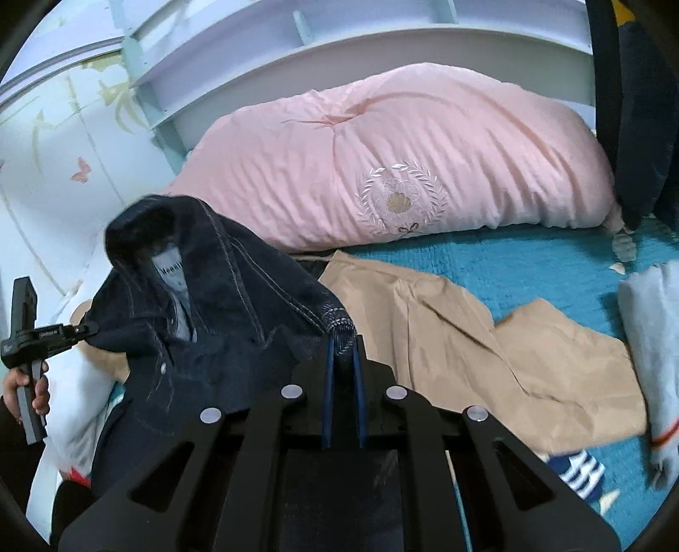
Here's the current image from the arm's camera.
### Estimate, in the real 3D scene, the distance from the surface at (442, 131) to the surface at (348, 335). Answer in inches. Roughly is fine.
12 inches

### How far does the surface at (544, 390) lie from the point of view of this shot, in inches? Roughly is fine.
7 inches

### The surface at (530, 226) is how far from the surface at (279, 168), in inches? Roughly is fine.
17 inches

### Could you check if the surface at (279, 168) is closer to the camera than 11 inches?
no

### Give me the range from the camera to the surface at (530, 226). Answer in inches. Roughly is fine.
14 inches

